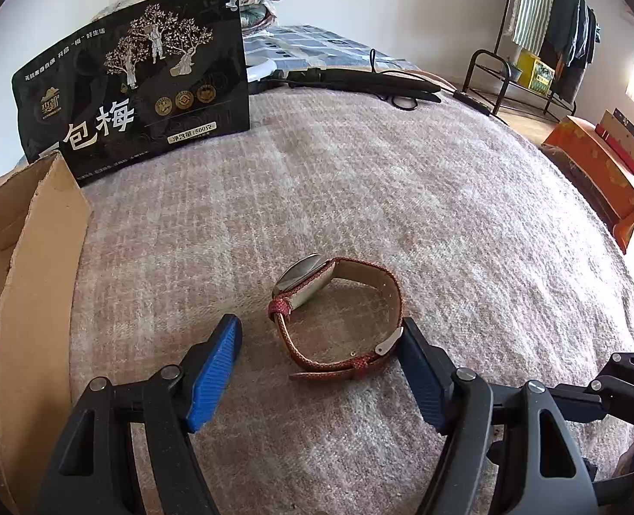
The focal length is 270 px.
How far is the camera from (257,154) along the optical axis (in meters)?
0.201

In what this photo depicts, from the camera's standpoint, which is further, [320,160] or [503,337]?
[320,160]

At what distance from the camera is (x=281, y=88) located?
0.294 meters

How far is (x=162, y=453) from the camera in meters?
0.041

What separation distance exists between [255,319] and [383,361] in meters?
0.063

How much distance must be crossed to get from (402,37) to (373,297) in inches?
71.64

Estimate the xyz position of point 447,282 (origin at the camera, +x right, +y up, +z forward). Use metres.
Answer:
(0.074, -0.014, 0.139)

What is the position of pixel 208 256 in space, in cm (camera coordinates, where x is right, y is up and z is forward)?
(-6.1, 0.0, 14.2)

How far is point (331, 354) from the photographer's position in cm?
11.6

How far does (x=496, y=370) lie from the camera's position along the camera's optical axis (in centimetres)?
10.9

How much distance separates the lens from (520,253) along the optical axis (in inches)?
6.06

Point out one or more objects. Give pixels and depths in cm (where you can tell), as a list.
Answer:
- orange box (595, 169)
- black cable (372, 62)
- black bag (141, 82): 15.2 cm
- watch (336, 316): 12.7 cm
- cardboard box (42, 259)
- blanket (400, 195): 17.8 cm

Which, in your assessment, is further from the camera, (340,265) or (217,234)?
(217,234)

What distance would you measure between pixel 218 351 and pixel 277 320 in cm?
2.8

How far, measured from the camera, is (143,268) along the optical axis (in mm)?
134

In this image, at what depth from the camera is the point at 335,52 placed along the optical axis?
20.80 inches

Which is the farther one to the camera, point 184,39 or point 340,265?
point 184,39

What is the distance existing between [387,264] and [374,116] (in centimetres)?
19.3
